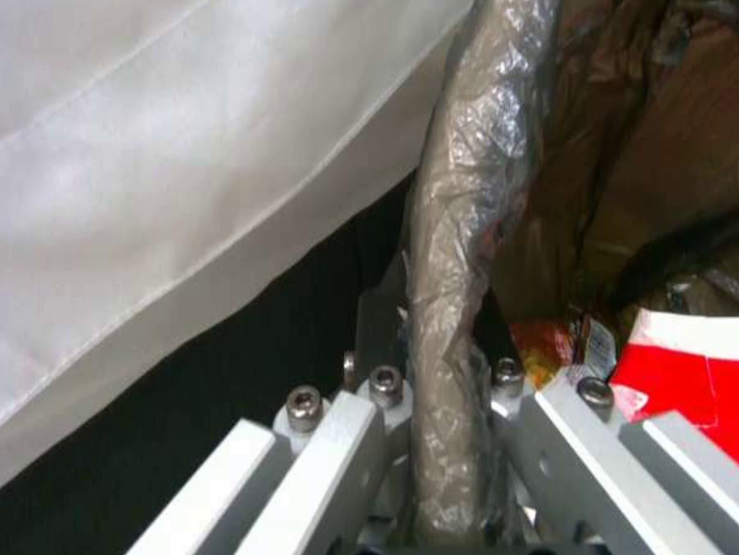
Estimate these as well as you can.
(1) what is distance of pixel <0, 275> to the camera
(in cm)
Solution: 8.7
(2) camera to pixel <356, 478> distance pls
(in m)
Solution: 0.073
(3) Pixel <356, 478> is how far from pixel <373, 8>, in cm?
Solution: 8.4
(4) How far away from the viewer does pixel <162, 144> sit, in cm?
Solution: 8.7
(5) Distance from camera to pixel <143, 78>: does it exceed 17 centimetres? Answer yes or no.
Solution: no
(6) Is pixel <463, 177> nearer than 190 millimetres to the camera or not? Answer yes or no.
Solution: yes
